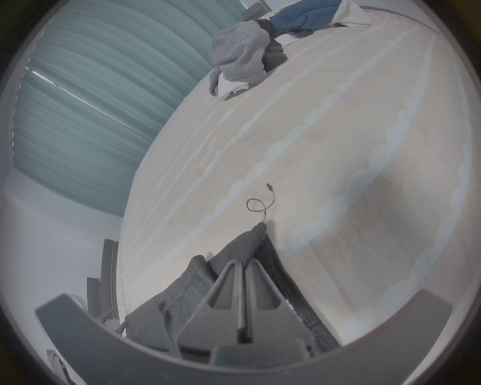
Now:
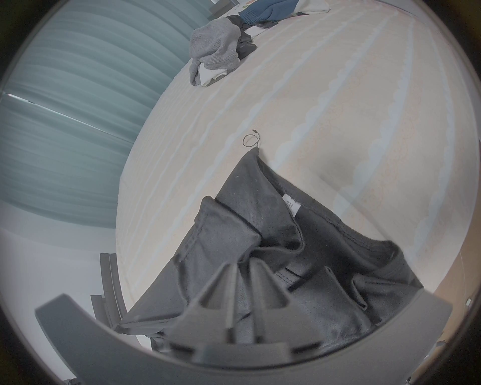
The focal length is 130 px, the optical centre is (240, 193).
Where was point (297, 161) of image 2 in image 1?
[317, 257]
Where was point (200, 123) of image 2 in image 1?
[209, 148]
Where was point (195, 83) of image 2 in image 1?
[214, 94]
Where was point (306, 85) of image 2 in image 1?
[353, 129]
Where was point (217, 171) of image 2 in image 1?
[215, 225]
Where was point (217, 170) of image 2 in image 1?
[215, 223]
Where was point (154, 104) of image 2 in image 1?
[177, 105]
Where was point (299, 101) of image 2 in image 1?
[340, 155]
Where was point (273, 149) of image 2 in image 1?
[289, 227]
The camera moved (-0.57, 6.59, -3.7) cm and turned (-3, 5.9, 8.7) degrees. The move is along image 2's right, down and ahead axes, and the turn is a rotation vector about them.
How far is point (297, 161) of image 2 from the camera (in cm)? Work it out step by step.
In image 1: (317, 257)
Lens distortion: too large to triangulate
Depth ~ 12.3 cm
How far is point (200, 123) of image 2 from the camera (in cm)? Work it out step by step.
In image 1: (209, 148)
Lens distortion: too large to triangulate
Depth ~ 24.6 cm
